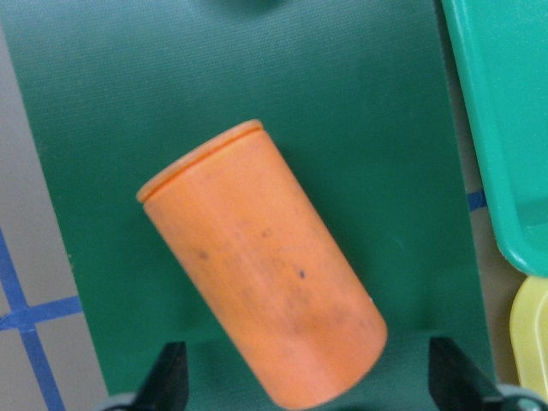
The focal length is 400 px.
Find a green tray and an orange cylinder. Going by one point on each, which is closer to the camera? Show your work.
Green tray: at (128, 83), depth ≈ 14.1 cm
Orange cylinder: at (229, 207), depth ≈ 11.4 cm
Compare the depths: 11.4 < 14.1
Answer: orange cylinder
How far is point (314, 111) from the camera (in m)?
0.142
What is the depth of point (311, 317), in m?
0.119
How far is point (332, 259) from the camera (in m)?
0.125
